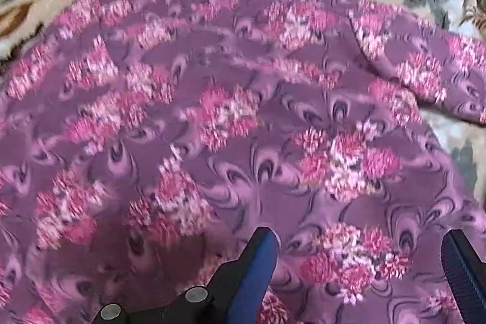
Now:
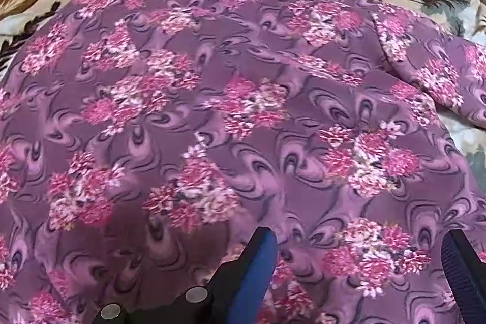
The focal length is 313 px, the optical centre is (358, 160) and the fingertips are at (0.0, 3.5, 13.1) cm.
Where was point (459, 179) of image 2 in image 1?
[442, 178]
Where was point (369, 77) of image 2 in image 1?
[346, 76]
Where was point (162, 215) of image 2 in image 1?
[141, 229]
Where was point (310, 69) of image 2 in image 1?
[285, 73]
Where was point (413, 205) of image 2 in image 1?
[393, 207]
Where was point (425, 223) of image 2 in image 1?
[406, 225]
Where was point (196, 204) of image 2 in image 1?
[173, 217]
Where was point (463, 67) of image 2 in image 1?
[447, 60]
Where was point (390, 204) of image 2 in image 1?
[369, 207]
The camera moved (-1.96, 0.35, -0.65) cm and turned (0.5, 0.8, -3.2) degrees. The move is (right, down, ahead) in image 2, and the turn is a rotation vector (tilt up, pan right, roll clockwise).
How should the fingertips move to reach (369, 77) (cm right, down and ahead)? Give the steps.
Match in image 1: (346, 76)
Lens distortion: small
Corrected for the turn = (346, 76) rotated by (-0.5, -0.8, 3.2) degrees = (346, 78)
Shift in x = 346 - 369 = -23 px
Pixels from centre = 346 - 358 = -12 px
Depth = (focal length * move right - pixels from centre * move ahead) / shift = (313 * (-1.96) - (-12) * (-0.65)) / (-23) = (-613.48 - 7.8) / (-23) = -621.28 / (-23) = 27.0 cm
Right of the camera ≈ 1.0 cm
Down from the camera ≈ -7.4 cm
Offset = (right, down, depth) - fingertips = (1.0, -7.4, 27.0) - (0.0, 3.5, 13.1) = (1.0, -10.9, 13.9) cm
Would closing now pinch that exact spot? no
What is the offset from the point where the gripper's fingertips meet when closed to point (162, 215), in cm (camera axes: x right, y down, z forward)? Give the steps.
Match in image 1: (141, 229)
Lens distortion: too large to triangulate
Estimated depth ≈ 16.1 cm
Right of the camera ≈ -11.9 cm
Down from the camera ≈ 3.3 cm
Offset = (right, down, depth) - fingertips = (-11.9, 3.3, 16.1) - (0.0, 3.5, 13.1) = (-11.9, -0.2, 3.0) cm
Would closing now pinch that exact spot? no
